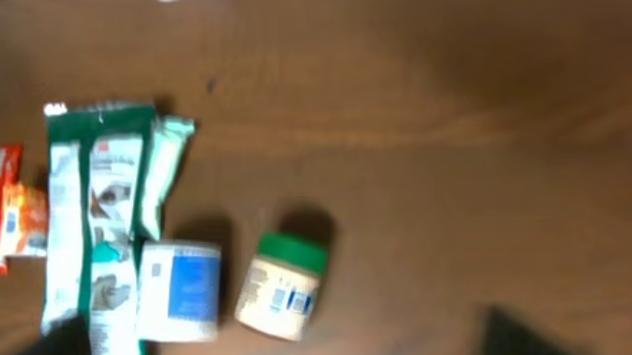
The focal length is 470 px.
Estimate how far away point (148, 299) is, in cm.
41.2
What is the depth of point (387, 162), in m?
0.47
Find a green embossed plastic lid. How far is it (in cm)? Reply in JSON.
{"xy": [284, 248], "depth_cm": 40.3}
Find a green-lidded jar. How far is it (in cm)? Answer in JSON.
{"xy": [277, 299], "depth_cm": 39.3}
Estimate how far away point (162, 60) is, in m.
0.55
